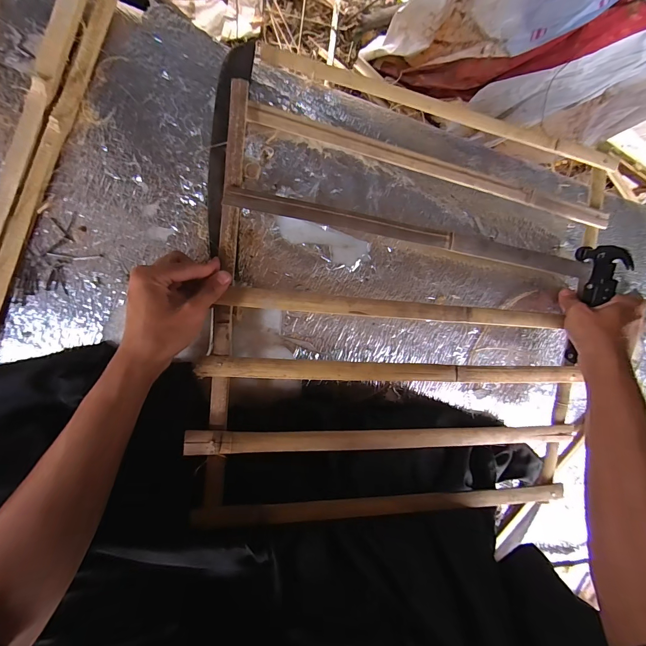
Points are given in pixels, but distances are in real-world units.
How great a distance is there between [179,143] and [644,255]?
2.322ft

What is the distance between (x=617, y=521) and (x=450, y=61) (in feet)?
3.467

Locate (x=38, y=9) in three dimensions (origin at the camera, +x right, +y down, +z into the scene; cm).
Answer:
(-31.9, -35.1, 36.0)

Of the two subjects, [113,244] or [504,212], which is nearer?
[113,244]

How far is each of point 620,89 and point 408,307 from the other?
0.870 meters

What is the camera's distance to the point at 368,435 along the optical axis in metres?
0.406

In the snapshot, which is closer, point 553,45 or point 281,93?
point 281,93

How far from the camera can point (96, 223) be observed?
376 mm

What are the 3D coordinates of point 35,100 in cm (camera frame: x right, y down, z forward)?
(-31.3, -24.2, 35.0)

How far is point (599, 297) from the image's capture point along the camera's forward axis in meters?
0.422

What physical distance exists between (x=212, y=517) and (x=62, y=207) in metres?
0.391

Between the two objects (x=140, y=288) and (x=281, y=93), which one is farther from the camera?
(x=281, y=93)

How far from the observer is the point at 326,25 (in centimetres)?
99.1

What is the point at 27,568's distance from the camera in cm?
25.8

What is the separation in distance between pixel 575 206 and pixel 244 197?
18.28 inches

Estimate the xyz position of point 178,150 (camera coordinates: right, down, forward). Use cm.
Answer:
(-17.2, -20.6, 38.4)

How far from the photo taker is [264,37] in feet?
3.295

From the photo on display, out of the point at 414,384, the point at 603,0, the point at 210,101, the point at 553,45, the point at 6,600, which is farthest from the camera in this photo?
the point at 553,45

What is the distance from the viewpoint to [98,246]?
377mm

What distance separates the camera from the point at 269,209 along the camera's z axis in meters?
0.378

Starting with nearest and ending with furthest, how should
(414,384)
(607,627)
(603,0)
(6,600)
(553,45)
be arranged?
(6,600) < (607,627) < (414,384) < (603,0) < (553,45)

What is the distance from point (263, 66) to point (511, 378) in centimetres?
52.3

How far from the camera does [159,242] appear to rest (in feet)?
1.268
